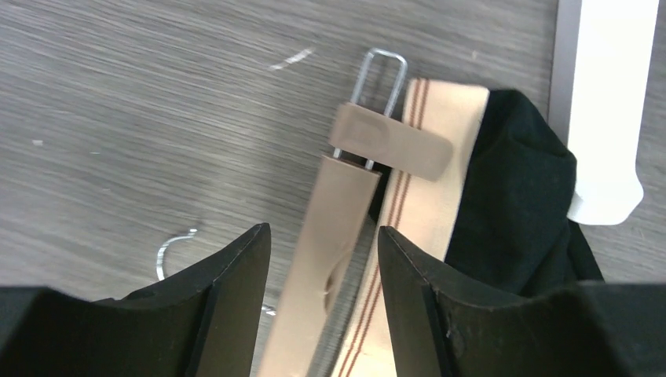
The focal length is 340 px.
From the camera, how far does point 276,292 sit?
20.0 centimetres

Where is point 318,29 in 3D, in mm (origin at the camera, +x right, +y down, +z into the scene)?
(-5, -83, 172)

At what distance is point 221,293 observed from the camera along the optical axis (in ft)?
0.266

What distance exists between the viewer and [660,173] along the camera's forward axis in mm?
166

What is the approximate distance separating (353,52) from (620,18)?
11.3cm

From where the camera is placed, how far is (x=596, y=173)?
14.9 centimetres

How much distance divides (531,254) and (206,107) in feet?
0.570

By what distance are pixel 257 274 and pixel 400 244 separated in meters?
0.051

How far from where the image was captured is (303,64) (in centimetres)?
17.6

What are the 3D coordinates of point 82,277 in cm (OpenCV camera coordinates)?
(-15.7, 5.4, 21.4)

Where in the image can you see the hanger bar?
(338, 228)

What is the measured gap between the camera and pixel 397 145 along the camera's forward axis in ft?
0.509

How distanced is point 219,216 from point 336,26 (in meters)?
0.121

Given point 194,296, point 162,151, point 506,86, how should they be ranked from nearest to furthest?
point 194,296, point 506,86, point 162,151

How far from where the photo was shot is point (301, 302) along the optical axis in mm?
179

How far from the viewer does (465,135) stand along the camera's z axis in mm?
154

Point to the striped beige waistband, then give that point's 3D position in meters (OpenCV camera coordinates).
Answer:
[427,197], at (0.047, 0.002, 0.163)

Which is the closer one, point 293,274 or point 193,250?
point 293,274

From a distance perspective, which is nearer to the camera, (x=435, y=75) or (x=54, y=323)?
(x=54, y=323)
